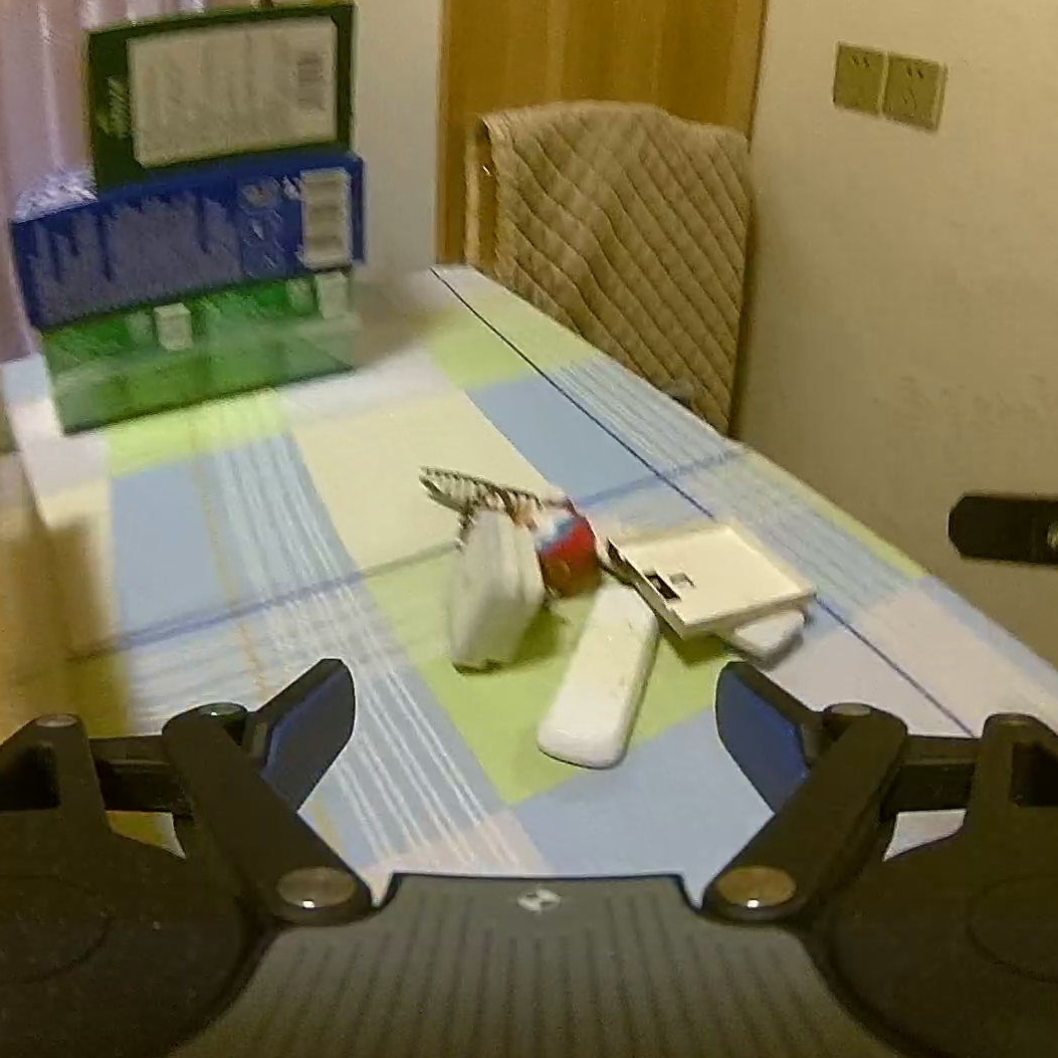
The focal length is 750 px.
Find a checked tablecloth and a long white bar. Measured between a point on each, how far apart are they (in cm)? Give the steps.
Checked tablecloth: pixel (235, 536), depth ≈ 44.6 cm
Long white bar: pixel (598, 694), depth ≈ 34.2 cm
Gap in the image plane ≈ 22.9 cm
Depth gap = 44.6 - 34.2 = 10.4 cm
Total distance = sqrt(gap in the image plane^2 + depth gap^2) = sqrt(22.9^2 + 10.4^2) = 25.2 cm
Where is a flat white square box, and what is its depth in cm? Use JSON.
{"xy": [711, 575], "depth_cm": 41.2}
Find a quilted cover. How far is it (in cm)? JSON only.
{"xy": [615, 234], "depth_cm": 88.6}
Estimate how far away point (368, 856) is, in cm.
27.8
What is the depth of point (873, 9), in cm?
76.0
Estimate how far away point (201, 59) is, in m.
0.43
